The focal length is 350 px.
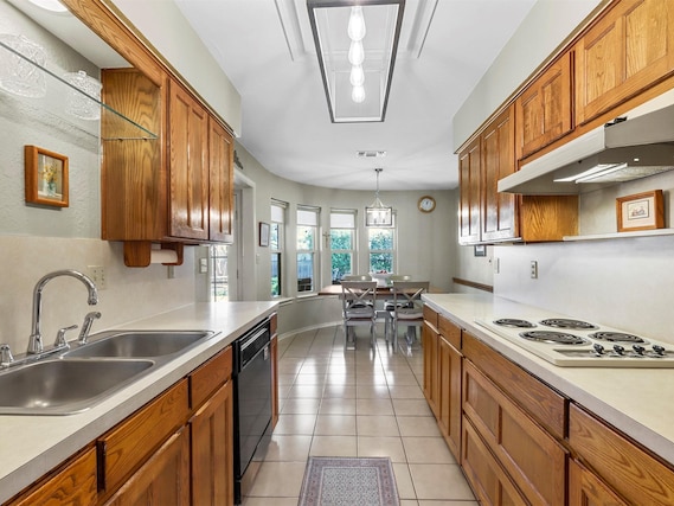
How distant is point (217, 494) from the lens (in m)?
1.48

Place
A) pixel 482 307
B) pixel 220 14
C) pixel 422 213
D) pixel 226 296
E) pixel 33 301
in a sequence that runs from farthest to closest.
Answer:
pixel 422 213 → pixel 226 296 → pixel 482 307 → pixel 220 14 → pixel 33 301

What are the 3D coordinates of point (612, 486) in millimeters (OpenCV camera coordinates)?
(651, 550, 826)

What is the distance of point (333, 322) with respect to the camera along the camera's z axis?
6267mm

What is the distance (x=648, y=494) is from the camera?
727 mm

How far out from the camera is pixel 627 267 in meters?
1.56

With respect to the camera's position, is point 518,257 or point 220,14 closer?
point 220,14

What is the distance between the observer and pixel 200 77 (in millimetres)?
2072

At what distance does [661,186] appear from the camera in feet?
4.60

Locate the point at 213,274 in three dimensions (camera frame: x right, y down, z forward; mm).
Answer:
(-1373, 239, 3960)

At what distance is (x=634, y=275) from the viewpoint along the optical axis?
152 centimetres

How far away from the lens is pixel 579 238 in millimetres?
1678

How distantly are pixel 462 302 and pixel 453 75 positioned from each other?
1588mm

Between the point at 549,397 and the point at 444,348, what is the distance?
1.23 m

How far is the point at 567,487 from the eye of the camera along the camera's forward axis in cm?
99

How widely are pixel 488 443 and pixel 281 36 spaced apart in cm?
233

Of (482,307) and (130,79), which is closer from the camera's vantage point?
(130,79)

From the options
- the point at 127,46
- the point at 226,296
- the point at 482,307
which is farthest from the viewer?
the point at 226,296

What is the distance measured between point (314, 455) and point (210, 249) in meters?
2.15

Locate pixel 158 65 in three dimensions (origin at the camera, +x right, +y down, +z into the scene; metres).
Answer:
(-0.85, -0.89, 1.69)

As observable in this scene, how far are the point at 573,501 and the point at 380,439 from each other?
160 cm

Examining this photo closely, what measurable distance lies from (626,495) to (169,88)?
2.25m

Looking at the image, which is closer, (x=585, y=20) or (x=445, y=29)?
(x=585, y=20)
